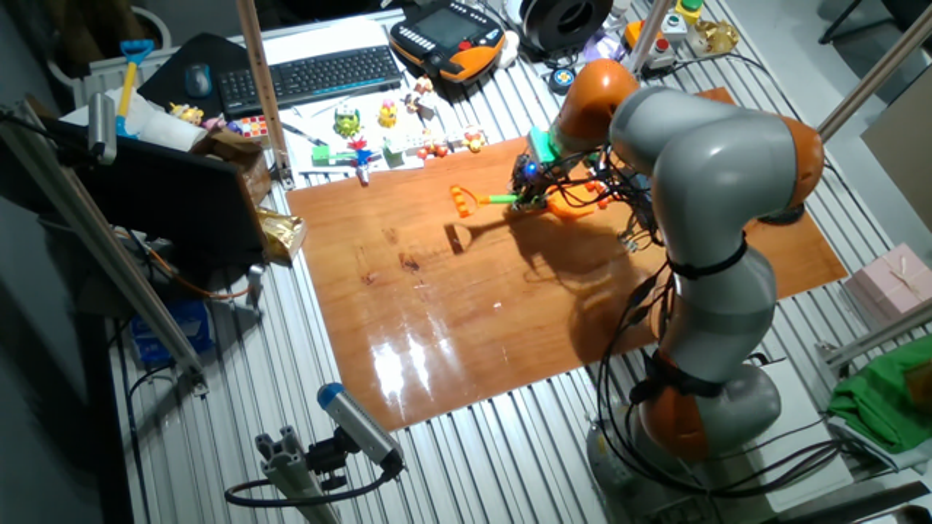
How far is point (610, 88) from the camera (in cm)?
111.8
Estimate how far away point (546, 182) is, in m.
1.372
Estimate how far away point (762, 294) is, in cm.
87.5
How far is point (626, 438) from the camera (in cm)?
117.4
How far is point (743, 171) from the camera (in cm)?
78.9
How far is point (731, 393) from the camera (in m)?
0.967
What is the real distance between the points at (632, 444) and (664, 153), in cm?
56.1
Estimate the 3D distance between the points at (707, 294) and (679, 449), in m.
0.244
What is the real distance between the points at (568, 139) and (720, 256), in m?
0.468
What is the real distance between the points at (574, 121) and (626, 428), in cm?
55.7
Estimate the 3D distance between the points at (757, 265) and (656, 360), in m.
0.208
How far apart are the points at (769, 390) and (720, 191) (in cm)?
38.5
